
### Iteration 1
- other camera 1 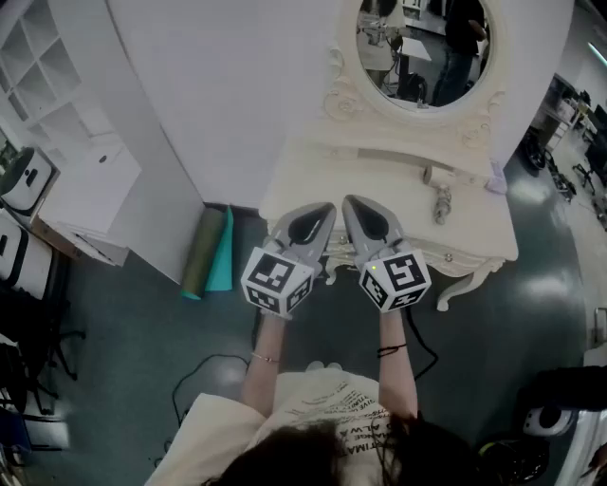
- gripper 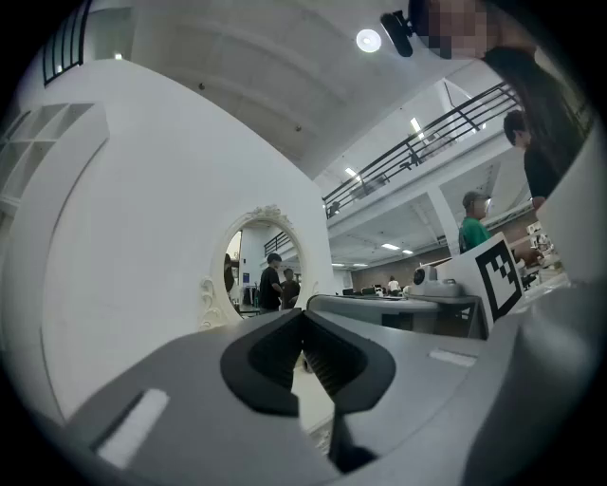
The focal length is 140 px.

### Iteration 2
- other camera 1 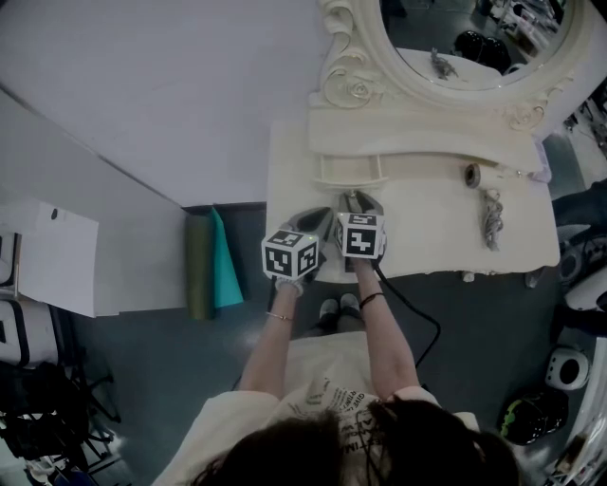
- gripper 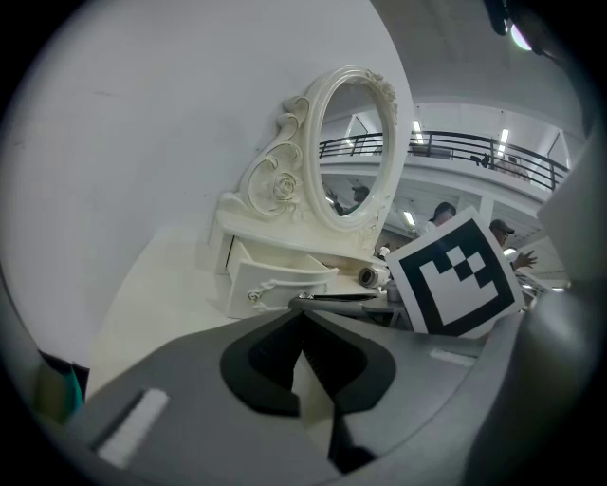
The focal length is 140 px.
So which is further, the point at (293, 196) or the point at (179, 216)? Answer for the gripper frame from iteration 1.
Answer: The point at (293, 196) sits farther back.
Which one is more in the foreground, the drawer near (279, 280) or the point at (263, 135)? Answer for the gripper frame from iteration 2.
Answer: The drawer near (279, 280) is closest.
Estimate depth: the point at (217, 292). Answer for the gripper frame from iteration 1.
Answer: Roughly 0.530 metres.
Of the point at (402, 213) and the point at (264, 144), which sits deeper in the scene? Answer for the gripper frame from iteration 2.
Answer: Probably the point at (402, 213).
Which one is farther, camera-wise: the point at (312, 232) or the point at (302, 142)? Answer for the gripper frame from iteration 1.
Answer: The point at (302, 142) is deeper.
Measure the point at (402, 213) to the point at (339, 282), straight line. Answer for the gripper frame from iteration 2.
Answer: That's roughly 5.425 metres.
